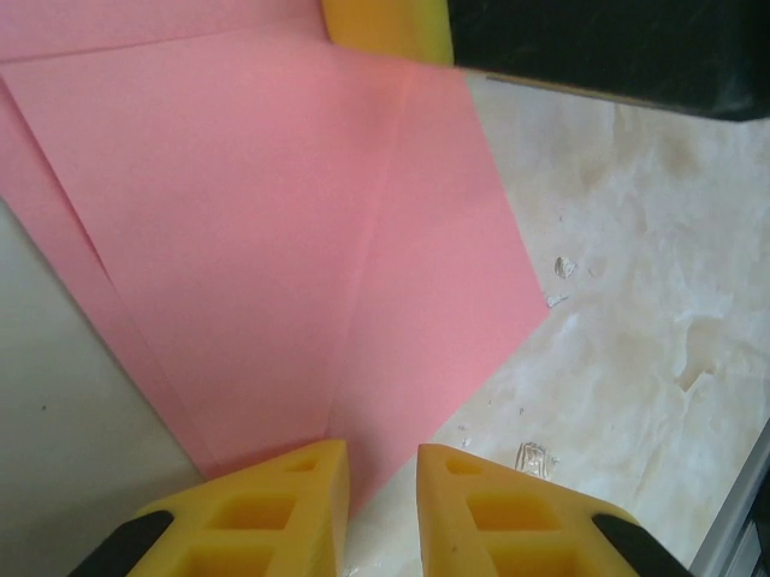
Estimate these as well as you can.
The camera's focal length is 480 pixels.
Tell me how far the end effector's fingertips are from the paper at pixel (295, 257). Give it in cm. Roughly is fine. 4 centimeters.
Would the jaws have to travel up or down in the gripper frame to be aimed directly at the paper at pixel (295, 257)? Up.
